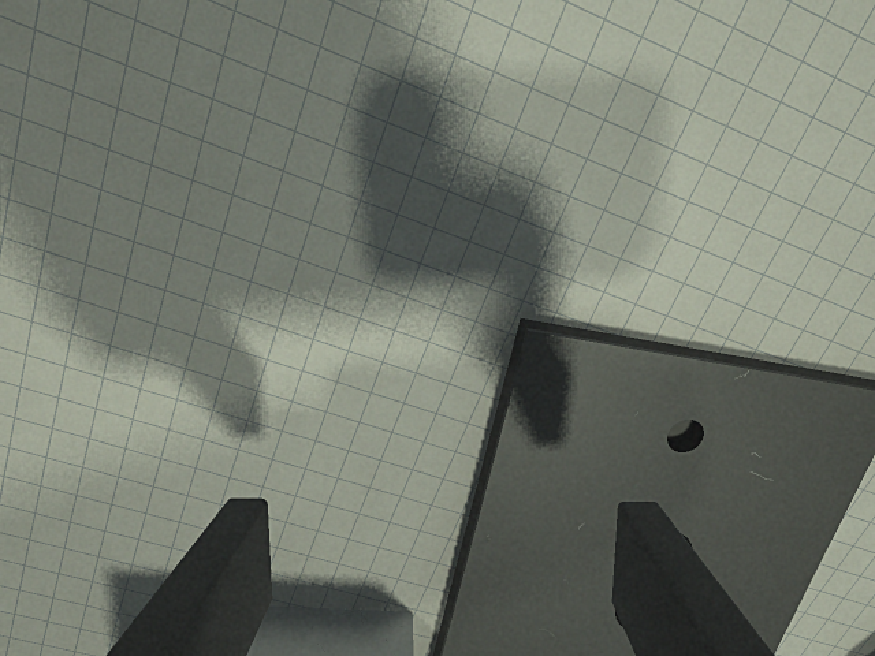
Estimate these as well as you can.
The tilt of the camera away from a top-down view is 20°.
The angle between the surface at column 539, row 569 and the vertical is 90°.
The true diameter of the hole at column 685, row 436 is 0.4in.
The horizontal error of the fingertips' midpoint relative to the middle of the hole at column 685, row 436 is 2.7in.
